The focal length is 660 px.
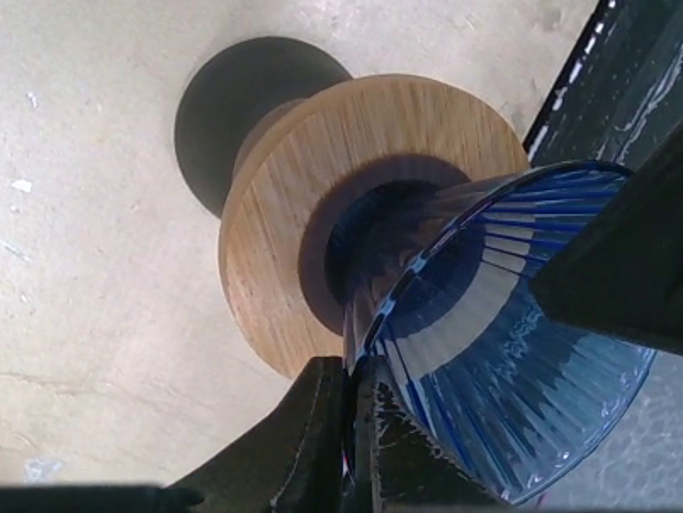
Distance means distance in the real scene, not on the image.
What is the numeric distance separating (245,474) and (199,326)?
10.78 inches

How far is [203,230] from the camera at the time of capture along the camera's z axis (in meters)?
0.326

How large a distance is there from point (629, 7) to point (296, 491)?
37.0 cm

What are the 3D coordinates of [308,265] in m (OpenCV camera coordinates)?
(-0.009, 0.003, 0.183)

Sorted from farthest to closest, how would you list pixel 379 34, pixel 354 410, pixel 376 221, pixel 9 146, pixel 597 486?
pixel 597 486 → pixel 379 34 → pixel 9 146 → pixel 376 221 → pixel 354 410

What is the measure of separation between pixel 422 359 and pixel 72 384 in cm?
21.3

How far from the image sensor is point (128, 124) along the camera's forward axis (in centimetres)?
29.4

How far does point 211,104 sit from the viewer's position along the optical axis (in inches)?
11.61

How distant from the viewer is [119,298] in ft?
1.066

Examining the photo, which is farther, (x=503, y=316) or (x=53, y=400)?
(x=53, y=400)

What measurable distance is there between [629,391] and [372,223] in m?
0.084

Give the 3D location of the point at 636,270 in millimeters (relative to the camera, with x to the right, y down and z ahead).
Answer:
(62, 3, 136)

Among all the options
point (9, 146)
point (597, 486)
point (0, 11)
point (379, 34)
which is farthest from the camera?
point (597, 486)

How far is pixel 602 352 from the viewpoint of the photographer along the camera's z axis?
0.584 ft

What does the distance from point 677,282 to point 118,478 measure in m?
0.325

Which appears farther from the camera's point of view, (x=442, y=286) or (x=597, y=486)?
(x=597, y=486)

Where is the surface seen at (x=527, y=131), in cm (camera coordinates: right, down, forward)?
(10.7, -7.2, 37.3)

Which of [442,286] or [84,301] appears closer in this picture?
[442,286]

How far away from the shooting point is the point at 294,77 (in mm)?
300

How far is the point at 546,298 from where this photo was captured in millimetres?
153

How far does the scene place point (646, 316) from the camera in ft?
0.446

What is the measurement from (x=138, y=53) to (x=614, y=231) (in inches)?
8.63

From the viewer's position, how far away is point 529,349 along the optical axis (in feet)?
0.617
